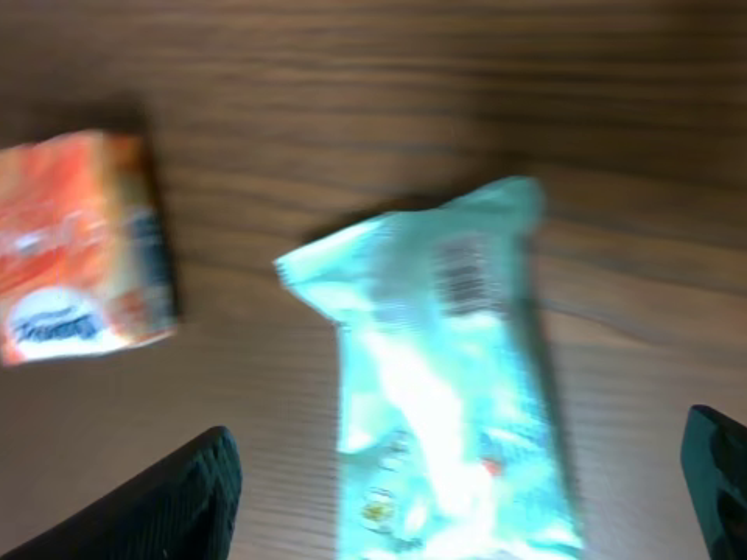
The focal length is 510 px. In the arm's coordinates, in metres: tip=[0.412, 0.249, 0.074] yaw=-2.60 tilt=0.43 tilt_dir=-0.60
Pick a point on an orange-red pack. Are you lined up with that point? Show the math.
Orange-red pack: at (55, 195)
Where the gripper would land: (490, 371)
Gap right in the picture ≈ -0.136 m
Gap up in the picture ≈ 0.057 m
Picture right, in the arm's axes = (cos(yaw), sin(yaw)) = (cos(-2.60), sin(-2.60)) = (-0.857, -0.516)
Picture up, in the arm's axes = (-sin(yaw), cos(yaw)) = (0.516, -0.857)
Move = gap right · picture right + gap up · picture up = -0.136 · (-0.857, -0.516) + 0.057 · (0.516, -0.857) = (0.146, 0.021) m
New position = tip + move = (0.412, 0.249) + (0.146, 0.021) = (0.558, 0.270) m
Length of the move = √(0.146² + 0.021²) = 0.148 m
Lined up (within 0.02 m)? 0.148 ≥ 0.02, so no
